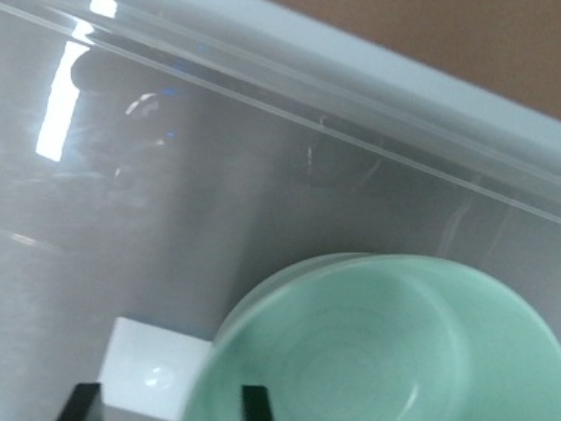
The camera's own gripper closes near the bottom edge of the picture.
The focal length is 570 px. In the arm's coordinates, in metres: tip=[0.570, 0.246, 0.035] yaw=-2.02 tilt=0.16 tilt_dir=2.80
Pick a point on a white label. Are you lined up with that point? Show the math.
White label: pixel (151, 371)
Where the gripper would land: (176, 341)
Error right in the picture ≈ -0.010 m
Error up in the picture ≈ -0.012 m
Picture right, in the arm's axes = (cos(yaw), sin(yaw)) = (cos(-2.02), sin(-2.02)) = (-0.434, -0.901)
Picture up, in the arm's axes = (-sin(yaw), cos(yaw)) = (0.901, -0.434)
Move = error right · picture right + error up · picture up = -0.010 · (-0.434, -0.901) + (-0.012) · (0.901, -0.434) = (-0.006, 0.014) m
New position = tip + move = (0.570, 0.246) + (-0.006, 0.014) = (0.564, 0.260) m
Length of the move = √((-0.006)² + 0.014²) = 0.015 m
Lined up (within 0.02 m)? 0.015 < 0.02, so yes
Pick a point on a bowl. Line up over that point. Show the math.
Bowl: pixel (394, 387)
Where the gripper would land: (176, 341)
Error right in the picture ≈ 0.083 m
Error up in the picture ≈ -0.024 m
Picture right, in the arm's axes = (cos(yaw), sin(yaw)) = (cos(-2.02), sin(-2.02)) = (-0.434, -0.901)
Picture up, in the arm's axes = (-sin(yaw), cos(yaw)) = (0.901, -0.434)
Move = error right · picture right + error up · picture up = 0.083 · (-0.434, -0.901) + (-0.024) · (0.901, -0.434) = (-0.058, -0.064) m
New position = tip + move = (0.570, 0.246) + (-0.058, -0.064) = (0.512, 0.182) m
Length of the move = √((-0.058)² + (-0.064)²) = 0.086 m
Already lined up (within 0.02 m)? 0.086 ≥ 0.02, so no
